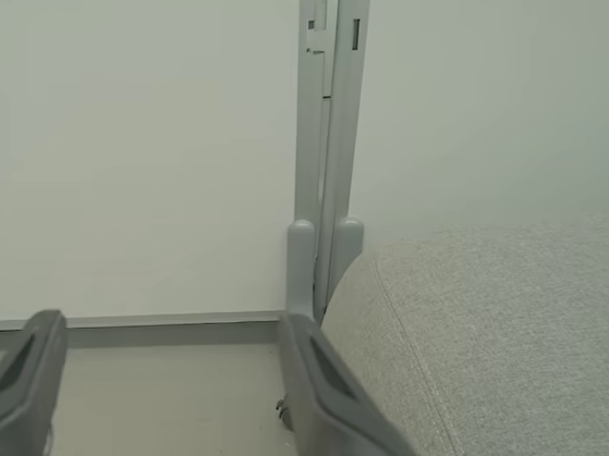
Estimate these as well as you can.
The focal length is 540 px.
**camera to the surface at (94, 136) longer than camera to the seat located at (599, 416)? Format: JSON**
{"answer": true}

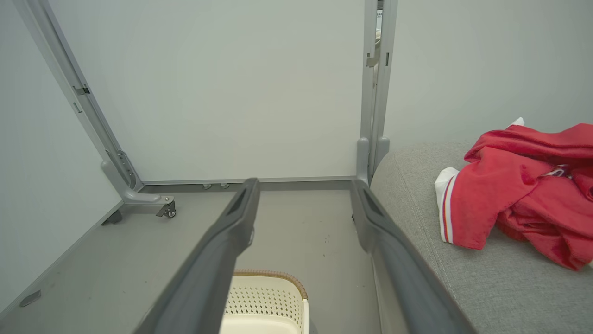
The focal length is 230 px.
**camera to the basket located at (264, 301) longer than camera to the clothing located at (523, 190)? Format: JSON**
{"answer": true}

